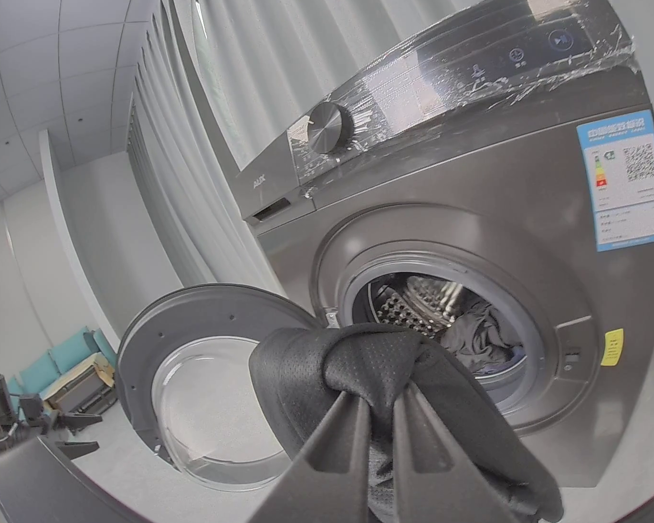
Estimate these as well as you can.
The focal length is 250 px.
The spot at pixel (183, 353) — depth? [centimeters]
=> Estimated at 39.4 cm.
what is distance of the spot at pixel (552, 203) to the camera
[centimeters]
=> Somewhere near 14.9 cm.
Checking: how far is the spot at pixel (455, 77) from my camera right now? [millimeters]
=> Roughly 151 mm.
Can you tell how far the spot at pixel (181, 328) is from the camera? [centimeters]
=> Somewhere near 39.0 cm.
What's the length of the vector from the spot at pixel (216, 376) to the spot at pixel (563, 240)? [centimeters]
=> 52.2 cm or so.
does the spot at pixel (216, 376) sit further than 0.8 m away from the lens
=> nope
